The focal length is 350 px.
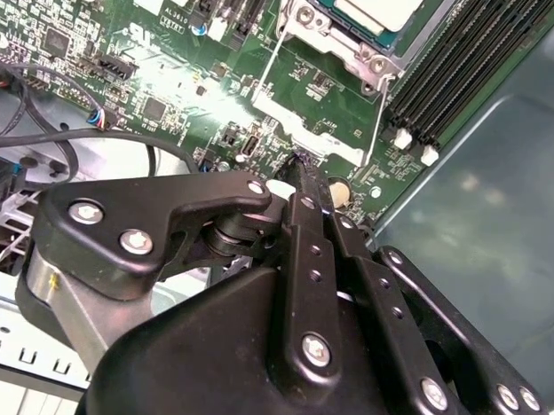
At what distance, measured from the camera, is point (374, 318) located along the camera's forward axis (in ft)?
0.272

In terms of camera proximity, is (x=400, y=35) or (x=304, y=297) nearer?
(x=304, y=297)

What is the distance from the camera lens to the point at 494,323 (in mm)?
143

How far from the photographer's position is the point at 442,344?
0.100 meters

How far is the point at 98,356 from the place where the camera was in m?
0.063

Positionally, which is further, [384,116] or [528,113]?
[384,116]

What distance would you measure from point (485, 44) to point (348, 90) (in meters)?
0.074

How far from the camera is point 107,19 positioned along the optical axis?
181 mm

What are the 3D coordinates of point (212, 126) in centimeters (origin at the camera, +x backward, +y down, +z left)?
(-21.2, -4.9, 3.9)

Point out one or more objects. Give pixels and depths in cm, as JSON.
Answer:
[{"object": "cpu", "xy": [375, 8], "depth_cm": 17.0}]

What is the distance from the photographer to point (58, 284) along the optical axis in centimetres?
7.0

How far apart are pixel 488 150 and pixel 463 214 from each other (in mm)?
38

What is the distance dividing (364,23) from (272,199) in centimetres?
11.2

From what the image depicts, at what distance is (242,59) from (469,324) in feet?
0.538

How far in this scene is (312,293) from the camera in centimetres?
7.7

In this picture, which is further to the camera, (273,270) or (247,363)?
(273,270)

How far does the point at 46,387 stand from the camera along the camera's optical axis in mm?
210

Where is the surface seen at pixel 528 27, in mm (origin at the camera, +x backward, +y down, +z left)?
(-180, -94, -131)
